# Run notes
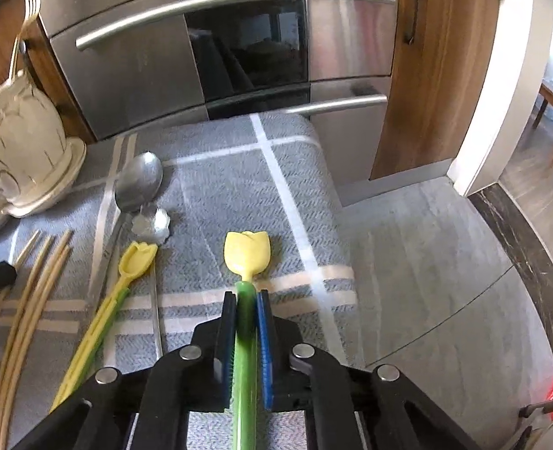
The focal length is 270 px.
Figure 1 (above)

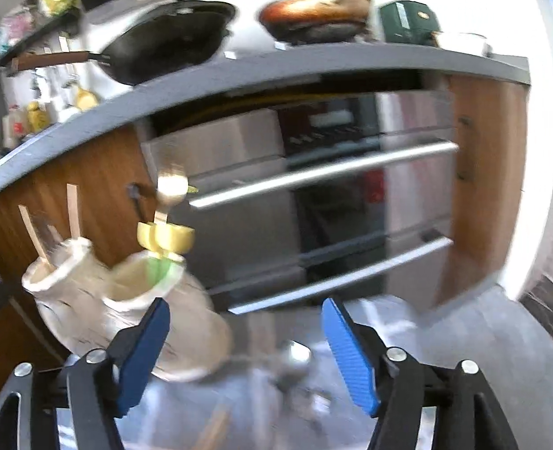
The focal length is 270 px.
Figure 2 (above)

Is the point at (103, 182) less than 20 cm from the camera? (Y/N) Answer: N
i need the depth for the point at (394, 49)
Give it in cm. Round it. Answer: 35 cm
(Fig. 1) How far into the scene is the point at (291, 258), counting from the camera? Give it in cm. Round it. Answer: 15 cm
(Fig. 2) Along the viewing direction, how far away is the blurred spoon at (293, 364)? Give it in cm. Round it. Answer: 23 cm
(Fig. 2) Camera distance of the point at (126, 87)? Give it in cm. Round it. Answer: 75 cm
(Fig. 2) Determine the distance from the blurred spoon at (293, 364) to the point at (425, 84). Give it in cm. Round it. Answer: 62 cm
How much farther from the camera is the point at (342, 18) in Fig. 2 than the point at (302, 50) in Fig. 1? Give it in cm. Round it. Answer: 9 cm
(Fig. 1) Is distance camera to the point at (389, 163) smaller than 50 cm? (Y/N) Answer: N
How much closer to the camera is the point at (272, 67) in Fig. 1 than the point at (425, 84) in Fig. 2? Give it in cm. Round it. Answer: 9 cm
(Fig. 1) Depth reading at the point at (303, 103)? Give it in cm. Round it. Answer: 48 cm
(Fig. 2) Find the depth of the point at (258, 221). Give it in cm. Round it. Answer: 46 cm
